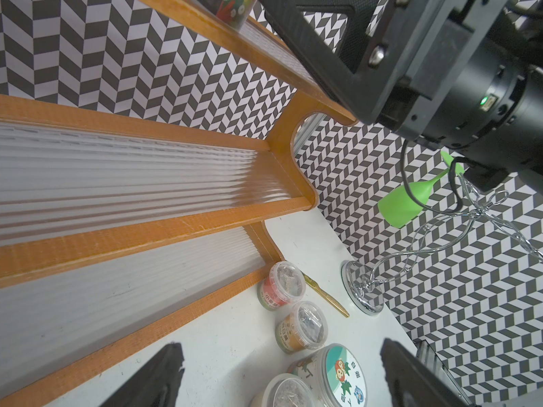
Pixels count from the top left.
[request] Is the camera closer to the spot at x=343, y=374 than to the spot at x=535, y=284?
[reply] Yep
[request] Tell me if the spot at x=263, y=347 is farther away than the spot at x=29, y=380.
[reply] Yep
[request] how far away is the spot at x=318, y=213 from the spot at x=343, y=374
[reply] 50.4 centimeters
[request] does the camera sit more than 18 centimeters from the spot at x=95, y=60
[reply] Yep
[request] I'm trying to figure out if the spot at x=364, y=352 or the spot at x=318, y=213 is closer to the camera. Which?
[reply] The spot at x=364, y=352
